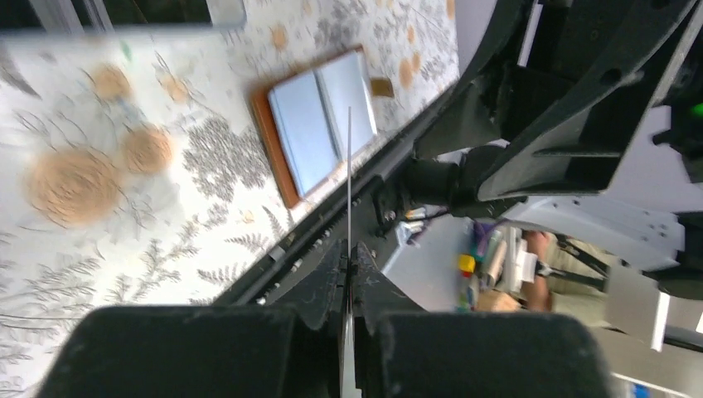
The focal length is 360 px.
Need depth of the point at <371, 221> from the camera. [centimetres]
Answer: 44.2 centimetres from the camera.
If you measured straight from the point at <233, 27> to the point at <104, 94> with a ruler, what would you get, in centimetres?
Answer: approx 10.3 centimetres
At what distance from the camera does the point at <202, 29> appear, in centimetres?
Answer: It's 23.2 centimetres away.
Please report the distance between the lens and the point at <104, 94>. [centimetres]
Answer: That's 18.8 centimetres.
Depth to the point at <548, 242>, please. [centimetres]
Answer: 144.0 centimetres.
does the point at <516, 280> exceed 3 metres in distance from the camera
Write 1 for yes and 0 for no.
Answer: 0
